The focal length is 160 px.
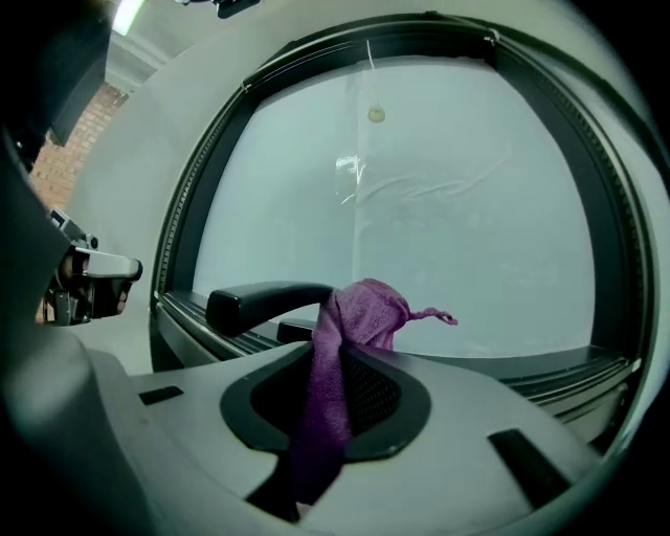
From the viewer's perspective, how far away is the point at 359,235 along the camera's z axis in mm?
200

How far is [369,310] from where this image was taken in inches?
4.00

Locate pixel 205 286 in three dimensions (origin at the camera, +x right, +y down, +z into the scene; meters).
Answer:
(-0.303, 0.047, 0.307)

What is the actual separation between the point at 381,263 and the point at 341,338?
0.111 m

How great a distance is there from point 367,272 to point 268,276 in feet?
0.514

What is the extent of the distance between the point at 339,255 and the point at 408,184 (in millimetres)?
134

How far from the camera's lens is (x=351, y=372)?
88 millimetres

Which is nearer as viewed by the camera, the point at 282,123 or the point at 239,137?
the point at 282,123

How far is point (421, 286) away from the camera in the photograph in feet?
0.538

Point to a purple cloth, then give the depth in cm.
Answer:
(352,336), 10.0 cm

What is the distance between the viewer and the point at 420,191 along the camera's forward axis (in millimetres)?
181

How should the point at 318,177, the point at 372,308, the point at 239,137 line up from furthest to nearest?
the point at 239,137 → the point at 318,177 → the point at 372,308

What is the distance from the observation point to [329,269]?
8.16 inches

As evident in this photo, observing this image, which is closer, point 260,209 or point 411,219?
point 411,219

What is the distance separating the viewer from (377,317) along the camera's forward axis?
101mm

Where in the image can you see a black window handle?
(261, 302)

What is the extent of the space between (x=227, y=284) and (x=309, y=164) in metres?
0.274

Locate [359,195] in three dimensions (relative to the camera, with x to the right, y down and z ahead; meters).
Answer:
(0.034, -0.099, 0.209)

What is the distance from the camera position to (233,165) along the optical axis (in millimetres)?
352
